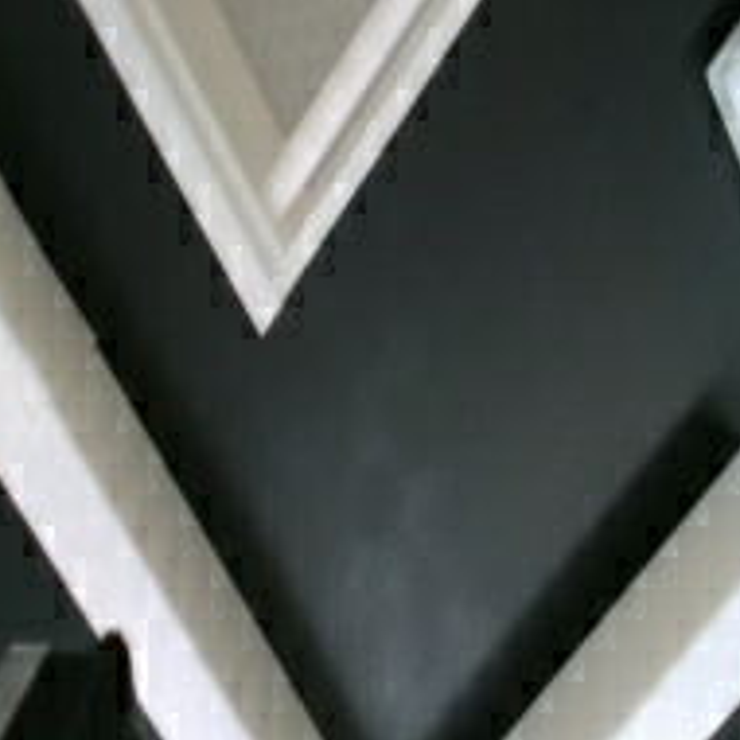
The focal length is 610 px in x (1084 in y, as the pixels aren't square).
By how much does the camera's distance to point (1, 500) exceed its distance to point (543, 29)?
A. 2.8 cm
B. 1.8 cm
A. 2.8 cm
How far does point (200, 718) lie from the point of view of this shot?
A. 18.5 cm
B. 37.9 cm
A. 18.5 cm
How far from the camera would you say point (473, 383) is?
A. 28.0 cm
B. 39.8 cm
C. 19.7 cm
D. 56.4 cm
C. 19.7 cm
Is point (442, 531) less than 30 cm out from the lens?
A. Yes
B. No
A. Yes
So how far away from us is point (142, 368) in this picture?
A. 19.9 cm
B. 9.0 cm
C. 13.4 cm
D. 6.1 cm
A. 19.9 cm
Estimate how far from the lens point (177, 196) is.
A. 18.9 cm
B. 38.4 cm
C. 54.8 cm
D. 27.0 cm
A. 18.9 cm
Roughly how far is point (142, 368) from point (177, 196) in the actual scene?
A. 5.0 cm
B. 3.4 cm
B. 3.4 cm
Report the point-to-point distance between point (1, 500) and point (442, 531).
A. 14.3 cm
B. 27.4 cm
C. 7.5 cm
A. 14.3 cm
